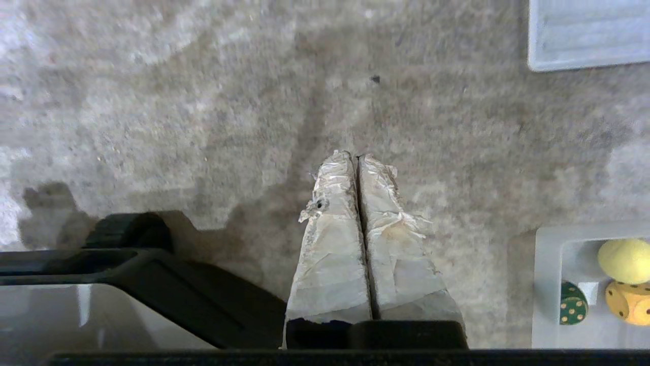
[INFO] the tennis ball distance from the dark green die near (573, 303): 9.1 cm
[INFO] length of the dark green die near (573, 303): 5.8 cm
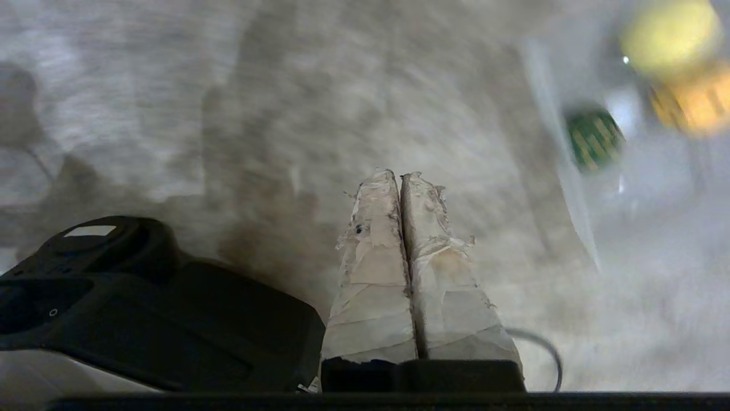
[INFO] the green die near (593, 138) distance from the yellow die near (693, 103): 10.1 cm
